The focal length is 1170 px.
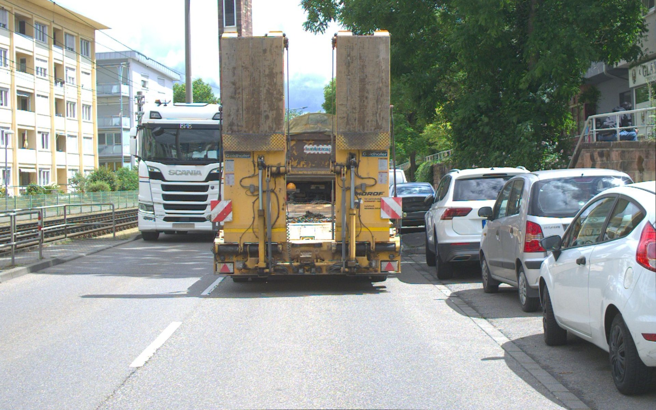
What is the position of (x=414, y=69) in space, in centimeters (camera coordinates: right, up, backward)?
(209, 305, -2740)

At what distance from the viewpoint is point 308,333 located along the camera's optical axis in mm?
11830

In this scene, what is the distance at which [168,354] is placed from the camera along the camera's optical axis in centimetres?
1044

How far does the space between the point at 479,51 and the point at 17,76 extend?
58475mm

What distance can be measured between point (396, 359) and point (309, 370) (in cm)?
98

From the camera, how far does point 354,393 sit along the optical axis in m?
8.68

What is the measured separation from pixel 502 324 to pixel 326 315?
6.91ft

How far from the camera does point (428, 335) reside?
38.6 ft

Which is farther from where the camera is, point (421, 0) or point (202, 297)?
point (421, 0)

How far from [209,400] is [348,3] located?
79.1ft

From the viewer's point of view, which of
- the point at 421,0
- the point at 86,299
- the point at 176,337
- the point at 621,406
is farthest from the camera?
the point at 421,0

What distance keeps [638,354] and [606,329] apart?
848 millimetres

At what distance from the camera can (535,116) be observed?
1010 inches

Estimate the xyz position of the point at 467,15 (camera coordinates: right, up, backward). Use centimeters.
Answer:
(325, 422, -2678)

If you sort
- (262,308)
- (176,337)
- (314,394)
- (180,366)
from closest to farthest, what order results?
(314,394)
(180,366)
(176,337)
(262,308)

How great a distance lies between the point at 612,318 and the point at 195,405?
301 cm

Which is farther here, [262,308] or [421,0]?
[421,0]

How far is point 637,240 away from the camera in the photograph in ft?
26.4

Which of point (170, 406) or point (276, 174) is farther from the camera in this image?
point (276, 174)

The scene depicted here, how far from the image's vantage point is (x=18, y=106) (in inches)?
3112

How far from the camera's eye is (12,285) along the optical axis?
677 inches

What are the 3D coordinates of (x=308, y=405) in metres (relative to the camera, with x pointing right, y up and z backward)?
(-0.12, -1.42, -8.19)

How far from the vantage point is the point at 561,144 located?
26542mm
